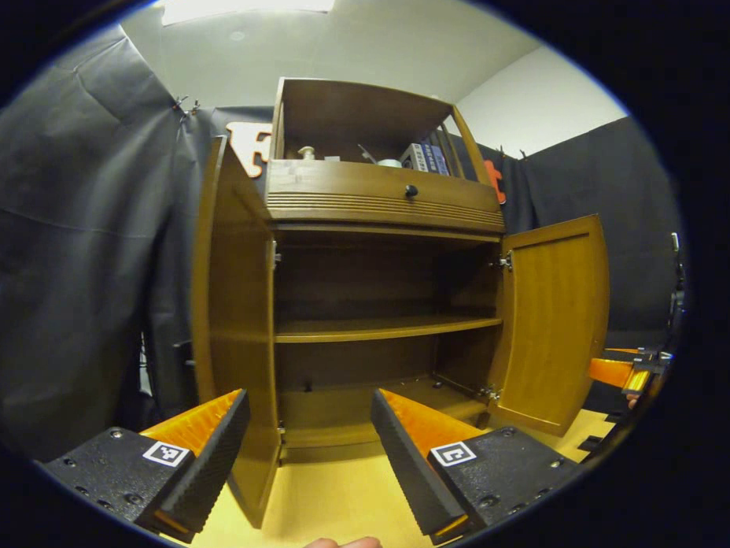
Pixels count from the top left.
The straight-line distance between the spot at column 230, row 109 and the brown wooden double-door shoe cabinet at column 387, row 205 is 88.5 centimeters.
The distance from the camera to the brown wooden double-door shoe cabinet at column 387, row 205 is 46.0 centimeters.
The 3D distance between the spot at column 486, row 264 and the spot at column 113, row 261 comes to 90.3 centimeters.
